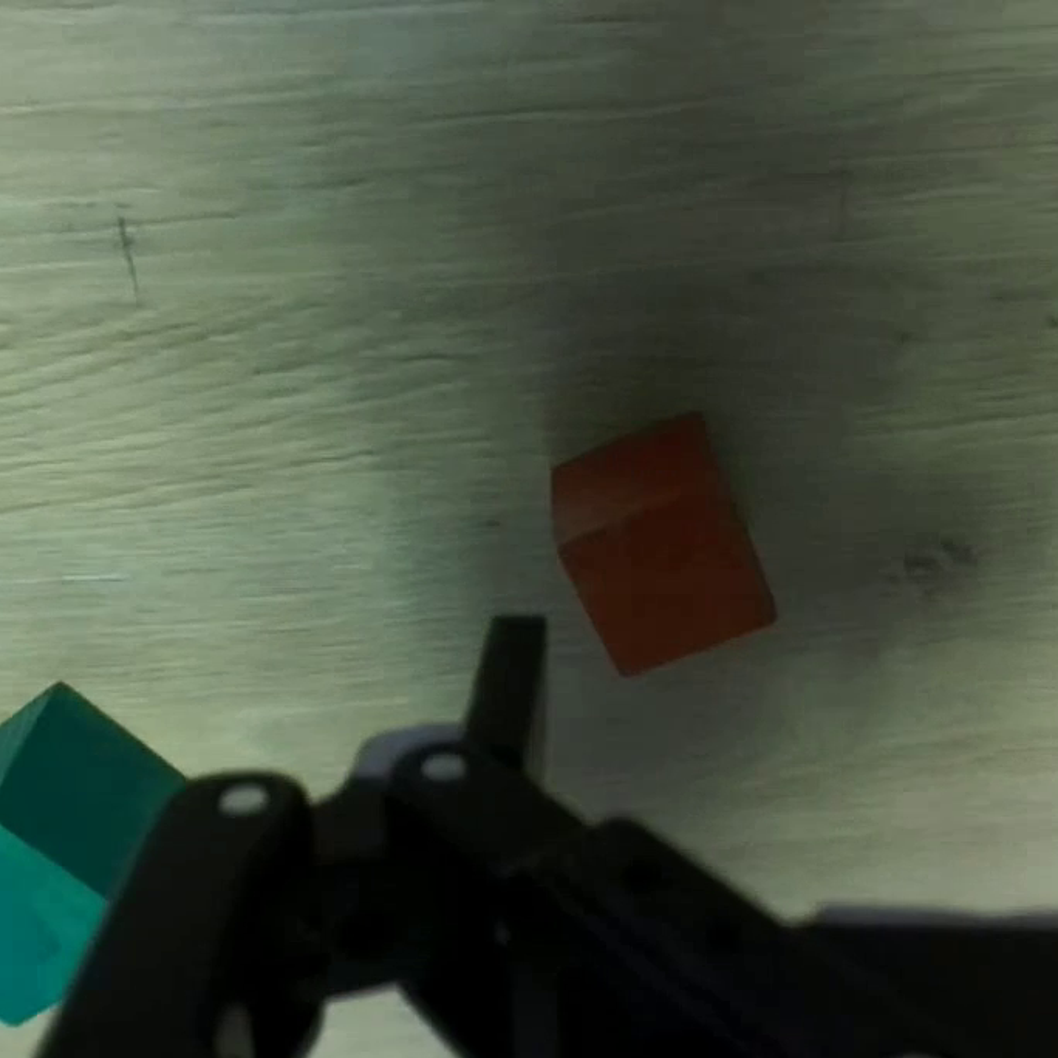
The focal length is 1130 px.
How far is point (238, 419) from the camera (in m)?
0.263
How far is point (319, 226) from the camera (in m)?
0.243
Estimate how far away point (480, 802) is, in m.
0.109
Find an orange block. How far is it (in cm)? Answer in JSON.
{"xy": [670, 563], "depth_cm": 24.3}
